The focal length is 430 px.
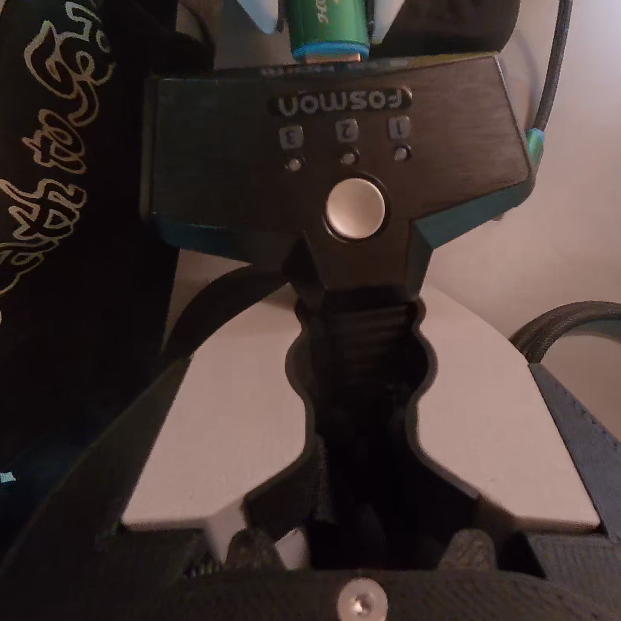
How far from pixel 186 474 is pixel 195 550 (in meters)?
0.012

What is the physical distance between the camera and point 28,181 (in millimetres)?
195

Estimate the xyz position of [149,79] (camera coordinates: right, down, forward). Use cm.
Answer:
(-3.6, -5.3, 10.5)

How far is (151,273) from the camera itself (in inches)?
8.66

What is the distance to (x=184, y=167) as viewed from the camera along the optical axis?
0.340 feet

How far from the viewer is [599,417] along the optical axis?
0.182 m

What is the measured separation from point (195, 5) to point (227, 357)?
0.843 ft

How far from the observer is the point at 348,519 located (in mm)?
102

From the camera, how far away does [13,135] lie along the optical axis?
0.624 feet

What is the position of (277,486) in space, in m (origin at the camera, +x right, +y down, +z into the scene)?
(-0.005, 0.028, 0.069)

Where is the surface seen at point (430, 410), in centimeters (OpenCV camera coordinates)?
(2.3, 1.9, 7.9)

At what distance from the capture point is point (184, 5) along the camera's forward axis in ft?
0.978

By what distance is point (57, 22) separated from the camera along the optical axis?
0.675 feet

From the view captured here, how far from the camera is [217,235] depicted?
10.5 cm
